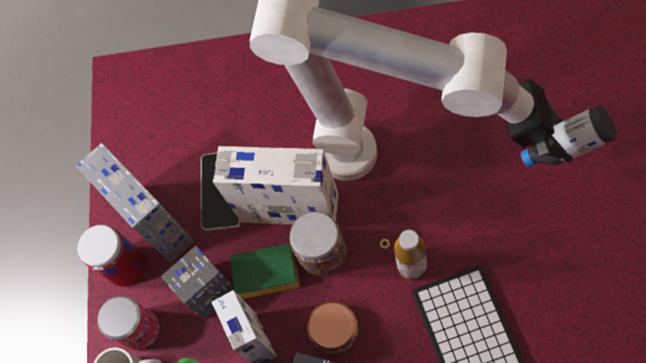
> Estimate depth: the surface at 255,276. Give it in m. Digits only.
1.43
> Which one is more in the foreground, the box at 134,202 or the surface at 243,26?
box at 134,202
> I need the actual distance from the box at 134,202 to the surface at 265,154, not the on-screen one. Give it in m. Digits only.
0.23
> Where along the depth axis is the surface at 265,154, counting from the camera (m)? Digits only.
1.34
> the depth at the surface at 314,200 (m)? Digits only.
1.37
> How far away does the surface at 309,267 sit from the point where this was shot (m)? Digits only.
1.41
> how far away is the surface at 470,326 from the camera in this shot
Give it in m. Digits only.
1.37
